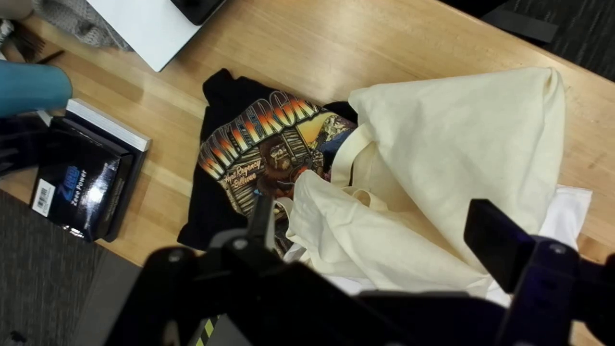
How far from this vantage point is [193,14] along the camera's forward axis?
0.451 m

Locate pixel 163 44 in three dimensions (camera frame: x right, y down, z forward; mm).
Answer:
(-194, -173, 474)

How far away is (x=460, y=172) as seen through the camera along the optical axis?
1.040ft

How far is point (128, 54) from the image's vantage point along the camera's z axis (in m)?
0.532

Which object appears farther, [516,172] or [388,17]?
[388,17]

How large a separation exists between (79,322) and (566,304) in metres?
2.582

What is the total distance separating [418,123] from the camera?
0.351 meters

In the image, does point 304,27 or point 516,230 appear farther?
point 304,27

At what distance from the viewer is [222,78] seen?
19.51 inches

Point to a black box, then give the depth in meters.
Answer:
(77,178), 0.530 meters

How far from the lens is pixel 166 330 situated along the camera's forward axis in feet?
0.256

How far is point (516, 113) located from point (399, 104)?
11.1cm

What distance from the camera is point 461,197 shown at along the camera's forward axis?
0.317 m

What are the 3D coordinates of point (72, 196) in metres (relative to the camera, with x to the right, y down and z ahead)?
(-0.360, 0.036, 0.538)

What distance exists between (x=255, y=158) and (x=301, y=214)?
123 millimetres

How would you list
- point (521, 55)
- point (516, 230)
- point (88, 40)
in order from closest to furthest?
point (516, 230)
point (521, 55)
point (88, 40)

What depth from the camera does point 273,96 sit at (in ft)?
1.566
